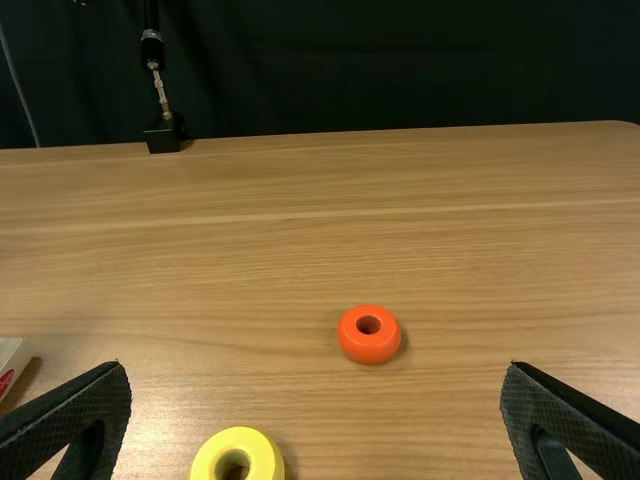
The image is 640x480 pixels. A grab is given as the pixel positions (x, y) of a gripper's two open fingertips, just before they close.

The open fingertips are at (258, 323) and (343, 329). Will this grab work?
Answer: No

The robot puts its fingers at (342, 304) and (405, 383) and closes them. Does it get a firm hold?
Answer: Yes

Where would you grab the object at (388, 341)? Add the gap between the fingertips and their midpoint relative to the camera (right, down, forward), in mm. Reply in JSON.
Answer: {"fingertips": [[323, 338], [415, 345]], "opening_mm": 64, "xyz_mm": [38, 71, 273]}

